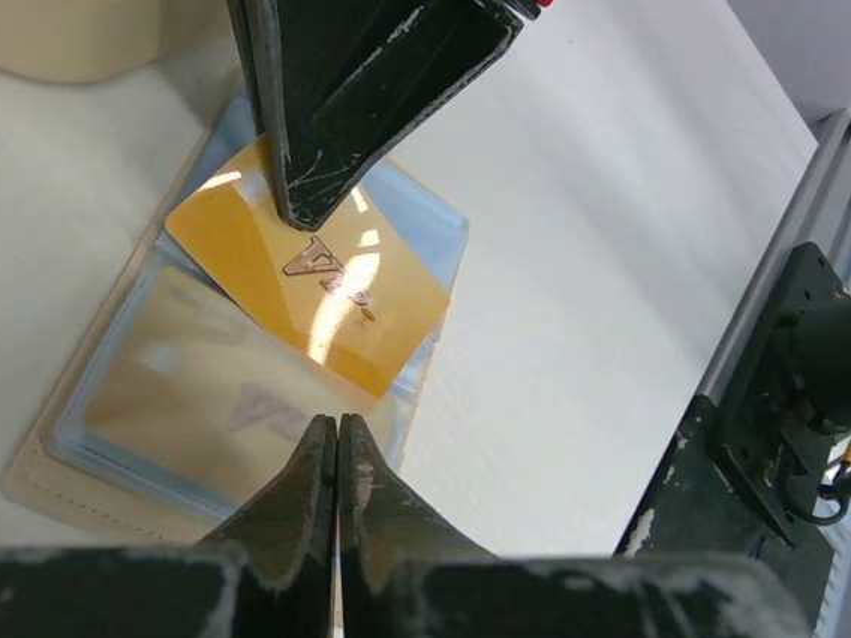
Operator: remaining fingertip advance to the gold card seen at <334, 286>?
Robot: About 6.2 centimeters
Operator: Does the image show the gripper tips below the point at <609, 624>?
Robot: No
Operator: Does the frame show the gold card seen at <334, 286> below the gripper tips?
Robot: No
